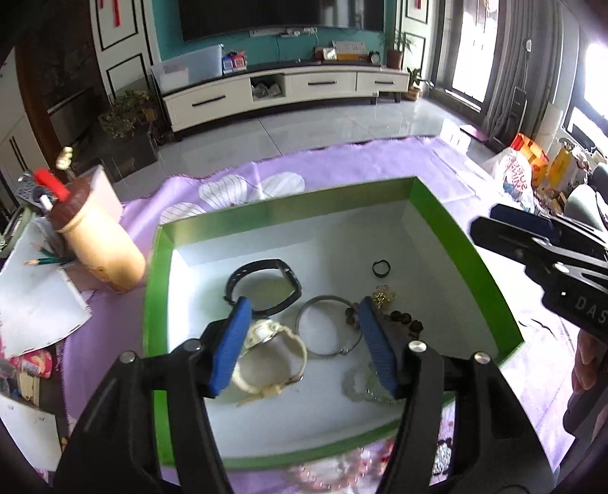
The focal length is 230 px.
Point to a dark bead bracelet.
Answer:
(403, 317)

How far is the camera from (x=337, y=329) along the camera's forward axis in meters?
0.203

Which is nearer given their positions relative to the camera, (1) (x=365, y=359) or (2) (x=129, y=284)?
(1) (x=365, y=359)

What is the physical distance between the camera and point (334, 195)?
224mm

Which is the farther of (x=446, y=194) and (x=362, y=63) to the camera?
(x=362, y=63)

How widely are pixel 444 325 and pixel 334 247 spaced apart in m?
0.148

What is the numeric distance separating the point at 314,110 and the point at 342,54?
0.631 m

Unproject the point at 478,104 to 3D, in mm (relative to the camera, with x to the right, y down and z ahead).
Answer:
(1946, -1514, 1707)

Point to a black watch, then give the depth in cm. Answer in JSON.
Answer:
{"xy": [262, 287], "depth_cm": 23.2}

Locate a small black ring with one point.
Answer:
[381,268]

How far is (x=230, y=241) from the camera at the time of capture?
23.5 centimetres

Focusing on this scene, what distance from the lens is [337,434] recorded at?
142 millimetres

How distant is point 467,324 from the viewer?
0.597 feet

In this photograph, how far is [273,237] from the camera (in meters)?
0.246

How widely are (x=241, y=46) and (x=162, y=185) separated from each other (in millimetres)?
1691

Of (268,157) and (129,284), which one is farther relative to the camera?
(268,157)

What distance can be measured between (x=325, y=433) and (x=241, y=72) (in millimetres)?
1777

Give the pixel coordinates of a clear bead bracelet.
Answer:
(361,384)

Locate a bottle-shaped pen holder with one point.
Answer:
(97,243)

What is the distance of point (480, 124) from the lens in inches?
65.64

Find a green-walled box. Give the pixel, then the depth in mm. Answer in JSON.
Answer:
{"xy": [152, 289], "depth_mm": 157}

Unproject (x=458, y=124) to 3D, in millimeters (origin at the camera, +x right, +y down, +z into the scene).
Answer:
(1506, -1138, 1699)

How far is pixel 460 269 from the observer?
0.617ft
